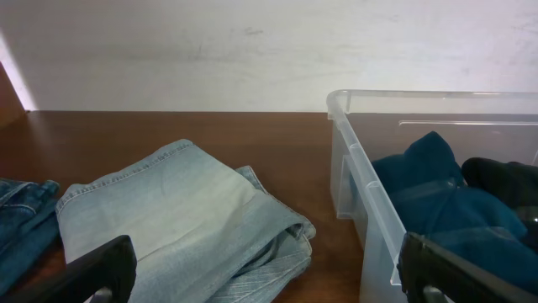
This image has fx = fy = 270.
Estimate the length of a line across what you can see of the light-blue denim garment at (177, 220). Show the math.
Actual size ≈ 25.7 cm
Edges: (58, 220), (308, 220)
Size in pixels = 308 − 58 = 250 px
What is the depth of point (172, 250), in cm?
25.7
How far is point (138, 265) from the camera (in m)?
0.244
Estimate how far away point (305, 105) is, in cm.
60.9
